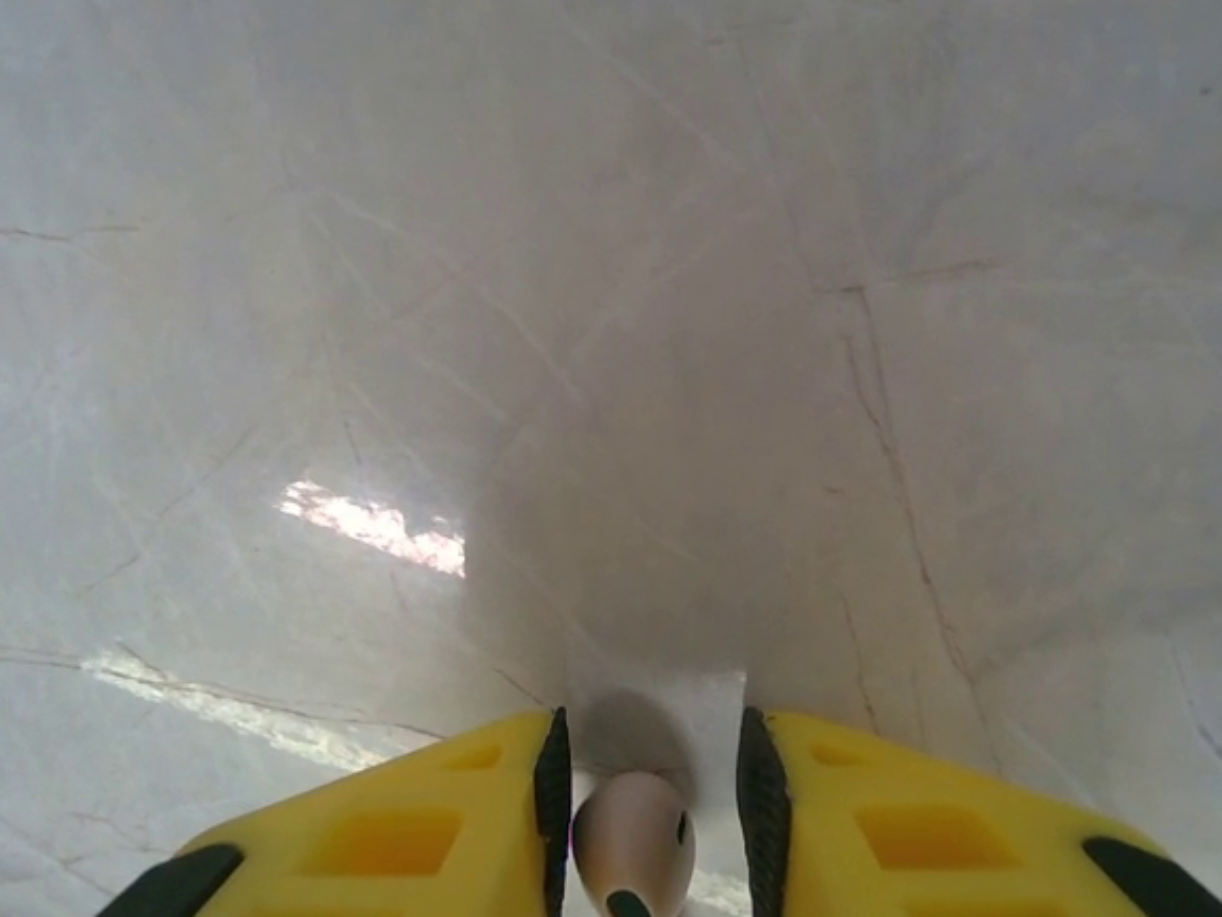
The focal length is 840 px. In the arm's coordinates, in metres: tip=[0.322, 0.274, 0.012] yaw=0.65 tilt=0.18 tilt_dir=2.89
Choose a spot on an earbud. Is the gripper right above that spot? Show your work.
Earbud: at (633, 828)
Going straight down, the gripper lands at: (657, 752)
Offset right in the image ≈ -0.002 m
Offset up in the image ≈ -0.006 m
Image right, in the arm's axes = (cos(yaw), sin(yaw)) = (cos(0.65), sin(0.65)) = (0.796, 0.605)
Image up, in the arm's axes = (-sin(yaw), cos(yaw)) = (-0.605, 0.796)
Move = offset right × image right + offset up × image up = -0.002 × (0.796, 0.605) + (-0.006) × (-0.605, 0.796) = (0.002, -0.006) m
New position = tip + move = (0.322, 0.274) + (0.002, -0.006) = (0.324, 0.268) m
Length of the move = √(0.002² + (-0.006)²) = 0.006 m
Lined up (within 0.02 m)? 0.006 < 0.02, so yes
